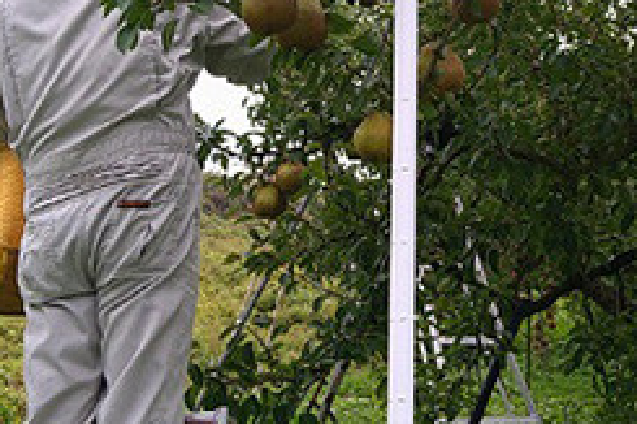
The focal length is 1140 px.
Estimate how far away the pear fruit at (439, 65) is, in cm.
198.8
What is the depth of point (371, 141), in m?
1.770
